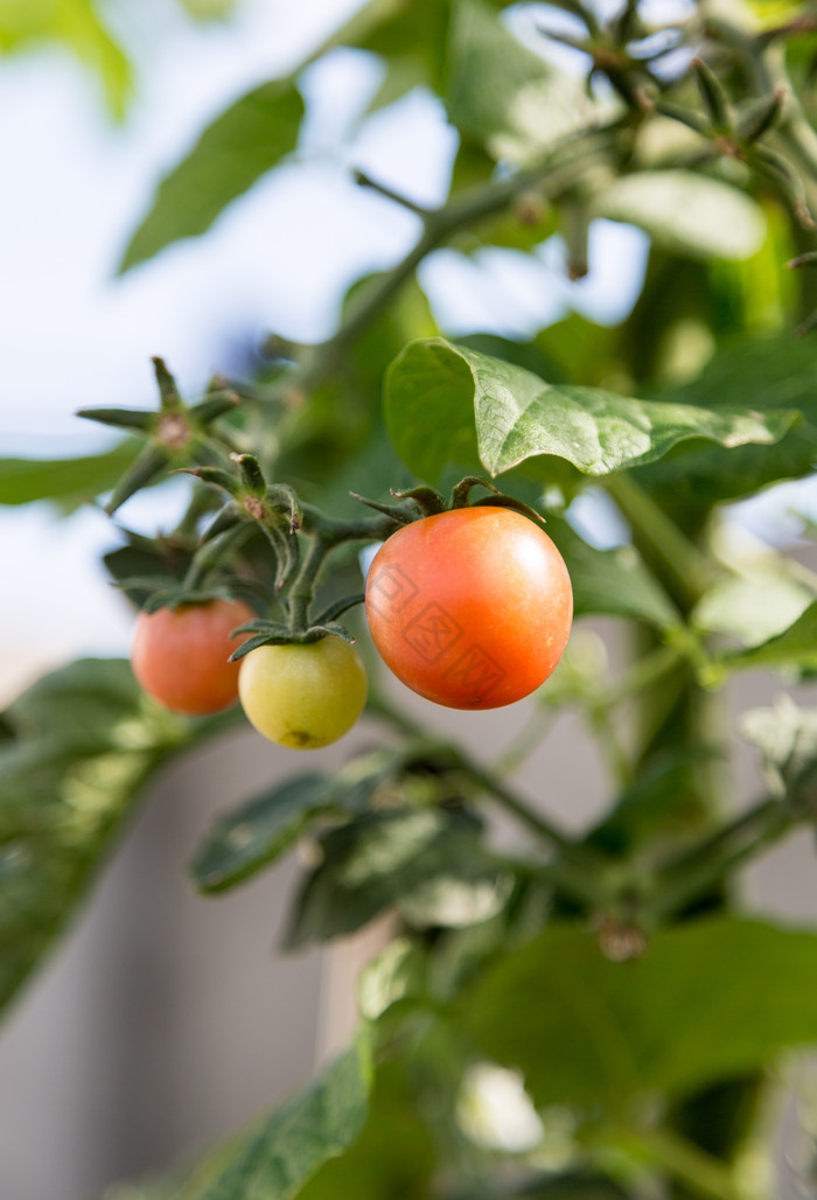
[request] Tell me the actual length of the tomato calyx at pixel (458, 500).
[reply] 2.5 cm
[request] Determine whether the green unripe tomato at pixel (304, 691) is narrower than 0.8 cm.
[reply] No
[request] Measure the ripe red tomato at pixel (469, 607) to the green unripe tomato at pixel (304, 691), straight line.
[reply] 3.1 cm
[request] I'm wondering whether the ripe red tomato at pixel (469, 607) is less wide than 1 cm.
[reply] No
[request] From the drooping leaf at pixel (536, 418), how far is the tomato calyx at pixel (458, 500)?
[reply] 1.7 cm
